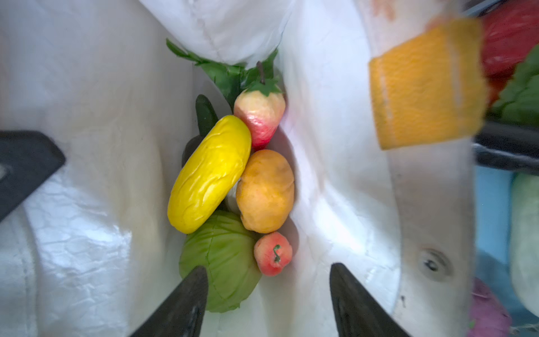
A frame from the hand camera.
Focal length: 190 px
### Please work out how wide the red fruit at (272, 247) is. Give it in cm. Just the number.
3.8

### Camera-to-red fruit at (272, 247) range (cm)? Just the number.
19.4

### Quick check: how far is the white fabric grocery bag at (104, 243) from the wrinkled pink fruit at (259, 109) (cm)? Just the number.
14.2

